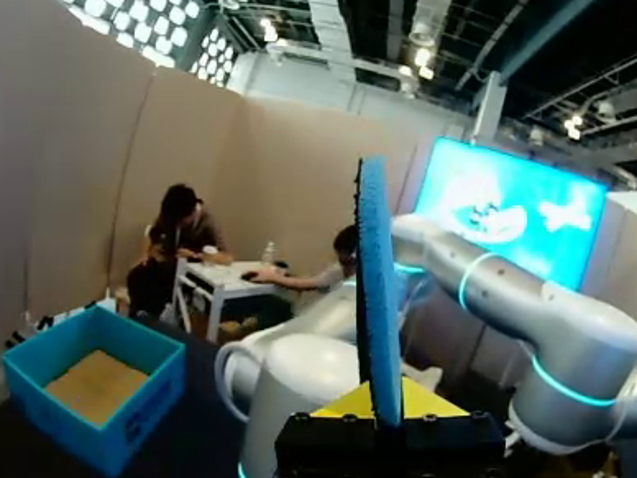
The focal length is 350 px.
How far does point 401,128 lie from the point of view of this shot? approx. 2.237 m
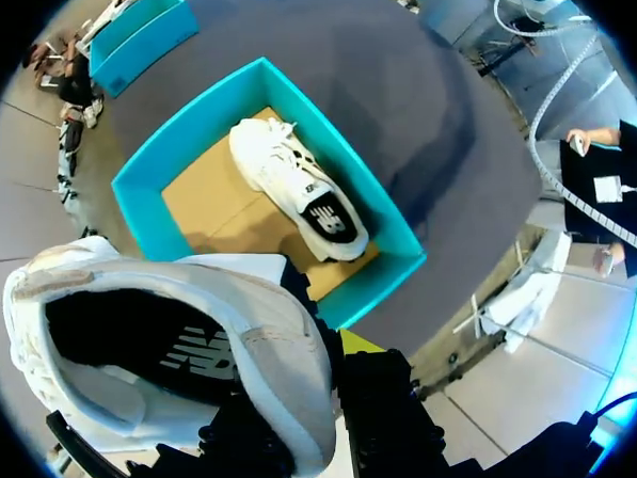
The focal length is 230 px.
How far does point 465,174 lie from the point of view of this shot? approx. 0.428 m
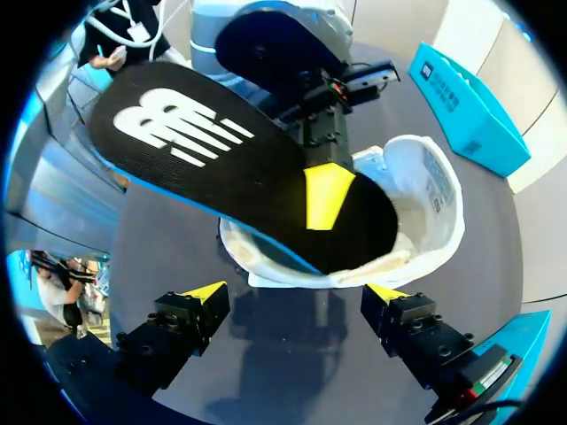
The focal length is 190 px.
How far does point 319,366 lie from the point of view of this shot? approx. 0.170 m
